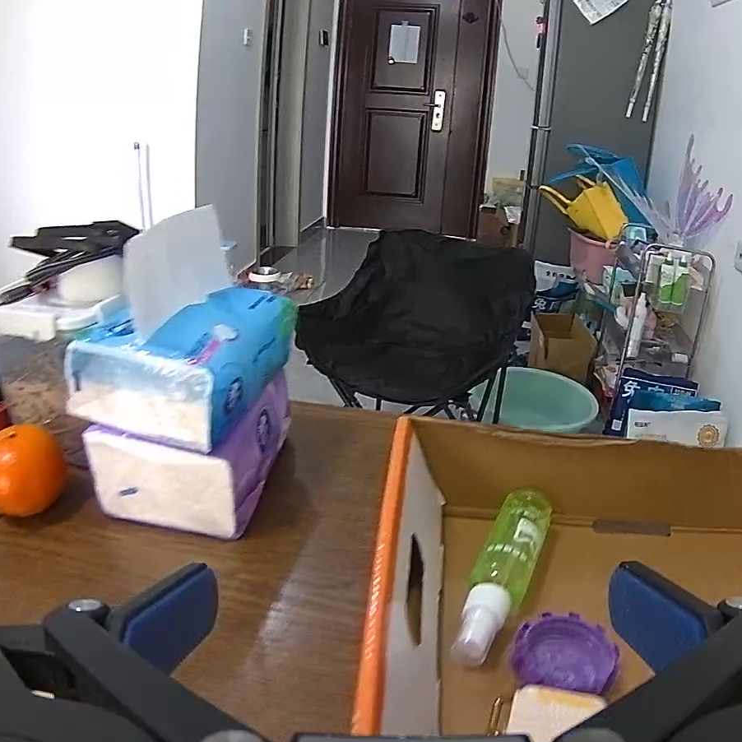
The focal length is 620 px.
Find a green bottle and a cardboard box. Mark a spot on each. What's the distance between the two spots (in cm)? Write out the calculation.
Green bottle: pixel (502, 571), depth: about 31.9 cm
Cardboard box: pixel (726, 522), depth: about 39.9 cm
Difference in the image plane: about 17.8 cm
Depth difference = 39.9 - 31.9 = 8.0 cm
Total distance = sqrt(difference in the image plane^2 + depth difference^2) = sqrt(17.8^2 + 8.0^2) = 19.5 cm
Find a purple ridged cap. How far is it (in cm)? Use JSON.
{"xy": [566, 652], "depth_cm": 28.0}
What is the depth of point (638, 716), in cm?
6.5
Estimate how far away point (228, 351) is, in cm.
33.9
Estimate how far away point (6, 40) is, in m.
2.056
